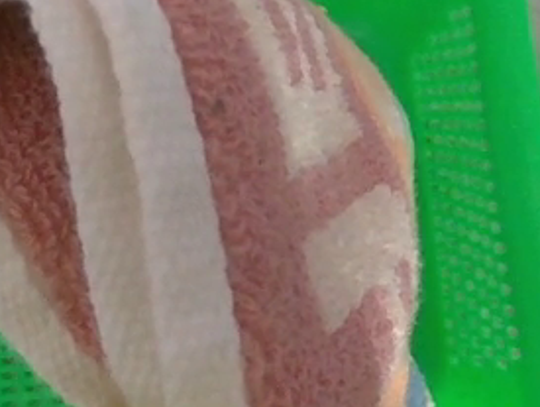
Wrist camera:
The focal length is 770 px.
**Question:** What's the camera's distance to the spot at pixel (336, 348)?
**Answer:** ~75 millimetres

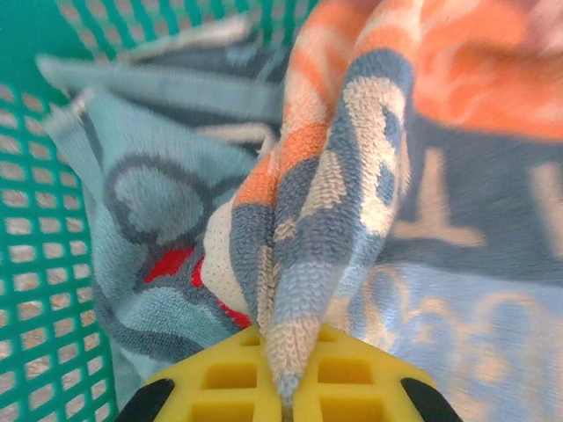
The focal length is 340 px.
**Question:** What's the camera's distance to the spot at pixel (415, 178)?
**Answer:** ~139 millimetres

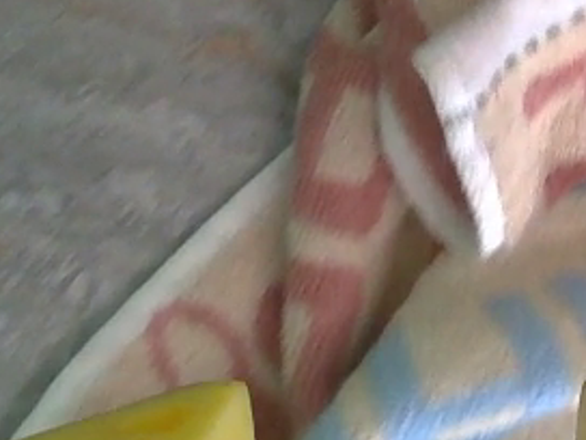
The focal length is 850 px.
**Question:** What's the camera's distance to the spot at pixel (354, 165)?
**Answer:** ~159 millimetres

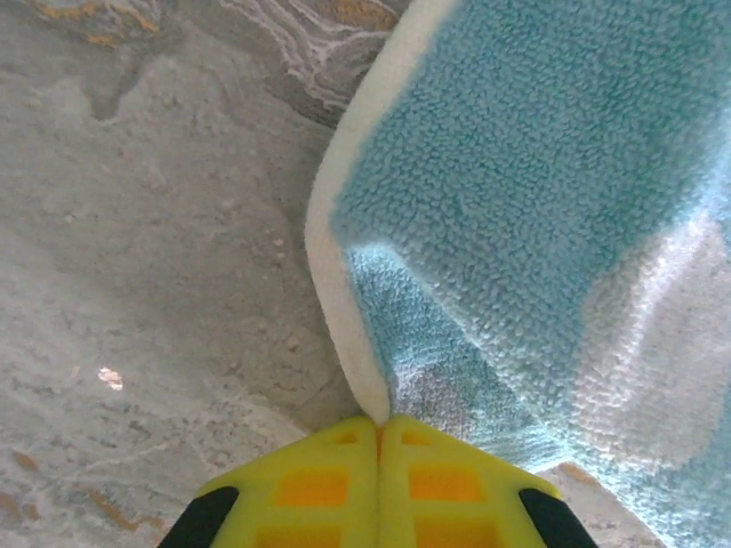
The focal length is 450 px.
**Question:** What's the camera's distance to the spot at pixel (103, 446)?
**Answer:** ~81 millimetres

